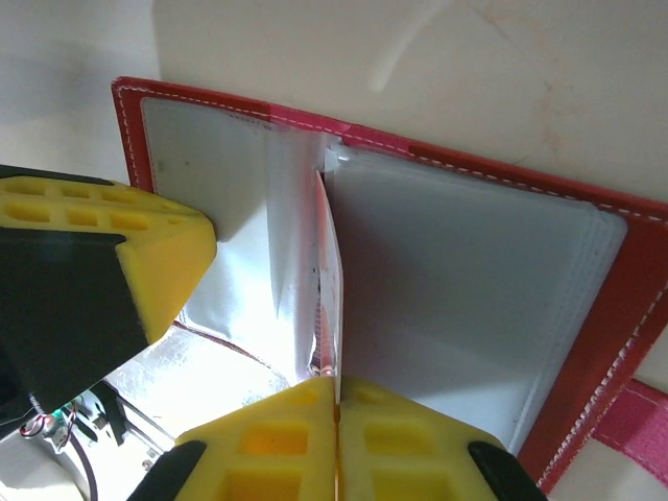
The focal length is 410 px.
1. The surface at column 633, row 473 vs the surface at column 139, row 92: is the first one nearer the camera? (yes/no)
Yes.
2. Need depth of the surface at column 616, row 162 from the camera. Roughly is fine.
7 cm.
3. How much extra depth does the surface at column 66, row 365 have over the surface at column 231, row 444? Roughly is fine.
5 cm.
